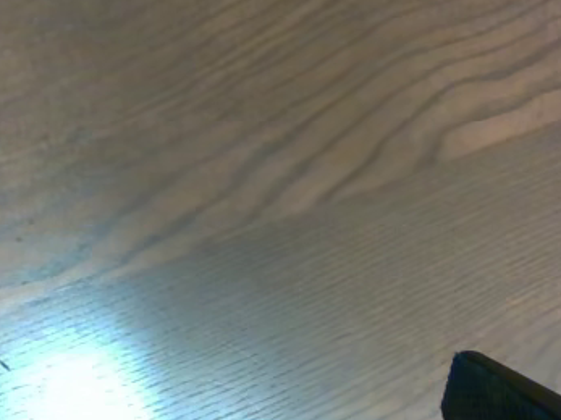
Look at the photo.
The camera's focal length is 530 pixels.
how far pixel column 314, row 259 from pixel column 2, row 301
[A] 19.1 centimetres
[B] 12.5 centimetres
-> [A]
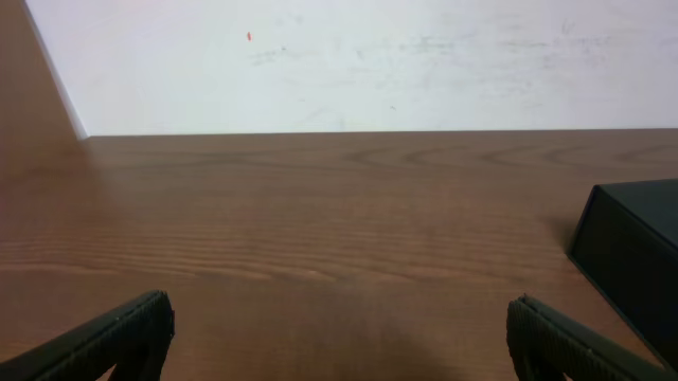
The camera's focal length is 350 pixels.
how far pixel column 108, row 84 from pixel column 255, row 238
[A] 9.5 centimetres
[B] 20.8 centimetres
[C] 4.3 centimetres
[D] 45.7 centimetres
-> [D]
